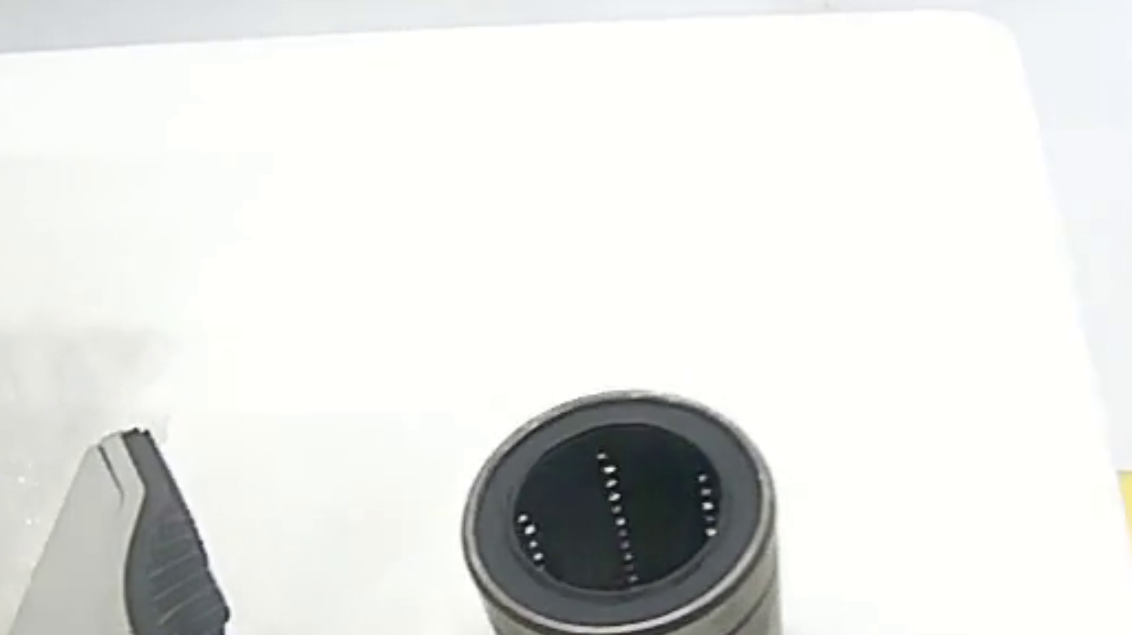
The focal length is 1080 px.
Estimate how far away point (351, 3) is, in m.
1.92
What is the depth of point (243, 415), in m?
0.29
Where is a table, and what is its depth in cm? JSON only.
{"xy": [524, 201], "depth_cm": 35.9}
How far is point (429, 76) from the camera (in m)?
0.43
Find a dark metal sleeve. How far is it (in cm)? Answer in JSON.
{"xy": [623, 609], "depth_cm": 16.5}
